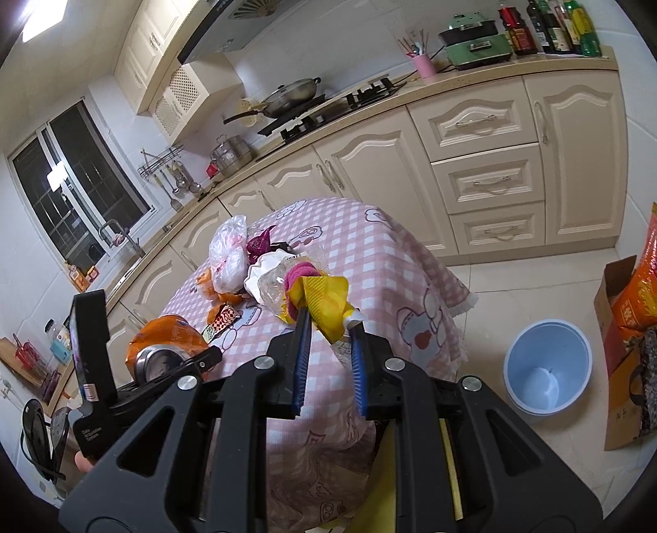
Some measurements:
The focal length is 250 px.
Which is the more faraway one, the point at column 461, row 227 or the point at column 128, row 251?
point at column 128, row 251
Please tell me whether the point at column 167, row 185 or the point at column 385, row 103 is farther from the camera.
point at column 167, row 185
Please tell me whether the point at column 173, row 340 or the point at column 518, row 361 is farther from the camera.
point at column 518, row 361
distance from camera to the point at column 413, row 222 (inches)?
39.5
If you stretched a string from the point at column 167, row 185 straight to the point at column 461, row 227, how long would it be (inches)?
78.9
